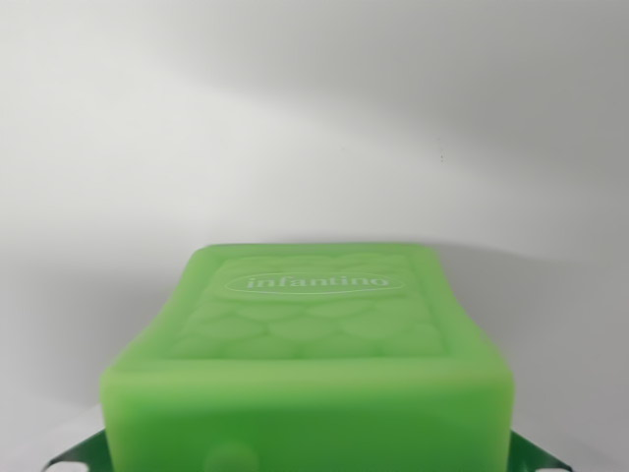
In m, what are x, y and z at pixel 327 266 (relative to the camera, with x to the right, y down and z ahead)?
(0.001, 0.006, 0.095)

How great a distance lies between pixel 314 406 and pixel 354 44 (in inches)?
2.83

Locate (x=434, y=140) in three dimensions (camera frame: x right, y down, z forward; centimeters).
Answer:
(2.4, -2.1, 10.7)

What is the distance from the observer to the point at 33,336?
0.393 feet

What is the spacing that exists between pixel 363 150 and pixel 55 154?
0.066 m

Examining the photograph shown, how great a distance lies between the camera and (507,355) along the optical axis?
12.2cm

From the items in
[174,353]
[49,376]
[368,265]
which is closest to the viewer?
[174,353]

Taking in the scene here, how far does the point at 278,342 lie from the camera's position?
72 mm

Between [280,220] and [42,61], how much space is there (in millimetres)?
58

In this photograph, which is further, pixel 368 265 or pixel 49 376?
pixel 49 376

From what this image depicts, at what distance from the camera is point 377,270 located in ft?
0.306

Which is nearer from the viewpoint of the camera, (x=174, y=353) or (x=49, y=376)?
(x=174, y=353)

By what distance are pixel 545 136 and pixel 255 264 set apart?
0.067 m

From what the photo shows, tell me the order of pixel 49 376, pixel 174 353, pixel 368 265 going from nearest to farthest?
pixel 174 353
pixel 368 265
pixel 49 376

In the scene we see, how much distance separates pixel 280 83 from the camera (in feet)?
0.340

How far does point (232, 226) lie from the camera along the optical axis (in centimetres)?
11.2

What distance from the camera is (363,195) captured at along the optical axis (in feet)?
0.363

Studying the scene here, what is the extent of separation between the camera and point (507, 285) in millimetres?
117

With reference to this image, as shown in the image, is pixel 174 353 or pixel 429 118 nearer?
pixel 174 353

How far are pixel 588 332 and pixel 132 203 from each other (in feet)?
0.363

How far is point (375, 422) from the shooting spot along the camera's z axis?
65 mm

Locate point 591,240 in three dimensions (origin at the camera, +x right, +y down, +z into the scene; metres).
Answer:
(0.061, 0.001, 0.114)

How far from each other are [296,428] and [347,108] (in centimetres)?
6.6
